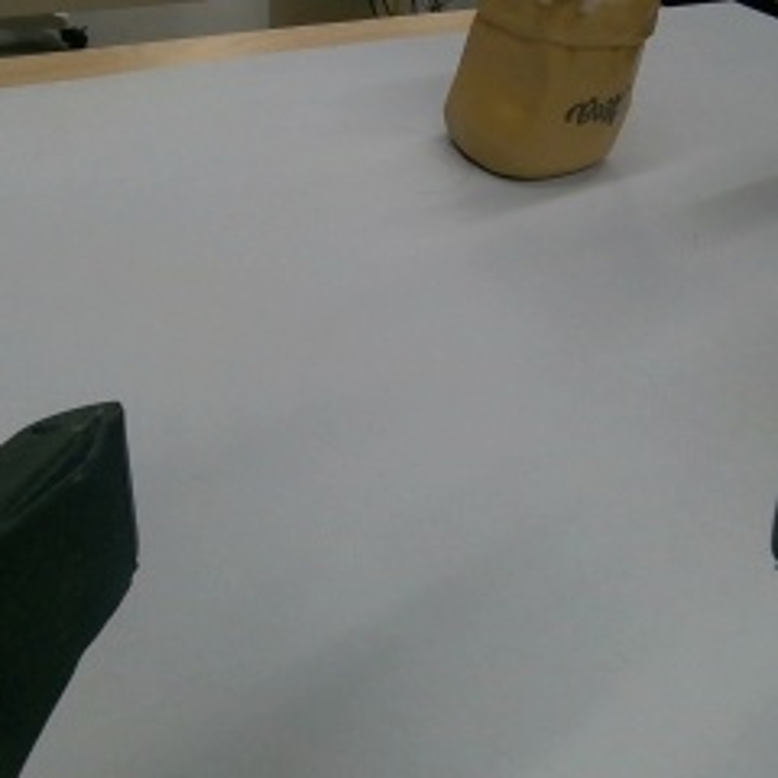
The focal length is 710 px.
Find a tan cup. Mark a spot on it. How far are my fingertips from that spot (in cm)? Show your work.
Where the fingertips would meet: pixel (436, 436), depth ≈ 11.4 cm
Tan cup: pixel (536, 108), depth ≈ 29.8 cm
Ahead = object depth − fingertip depth = 29.8 − 11.4 = 18.4 cm
Right of the fingertips ≈ 5.8 cm
Down from the fingertips ≈ -12.7 cm
Straight-line distance = √(ahead² + right² + down²) = √(18.4² + 5.8² + (-12.7)²) = 23.1 cm
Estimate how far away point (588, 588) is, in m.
0.172
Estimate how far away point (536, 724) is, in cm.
14.7
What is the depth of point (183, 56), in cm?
43.6
